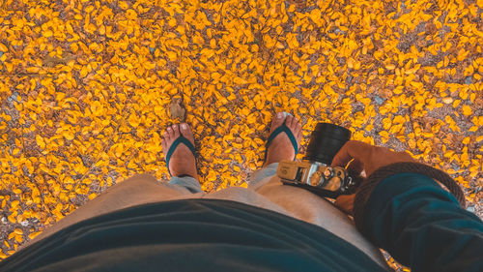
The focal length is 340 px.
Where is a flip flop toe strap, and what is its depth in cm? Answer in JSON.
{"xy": [176, 145], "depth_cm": 108.9}
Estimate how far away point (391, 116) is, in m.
1.09
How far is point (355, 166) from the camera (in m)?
0.77
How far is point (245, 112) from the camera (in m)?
1.11
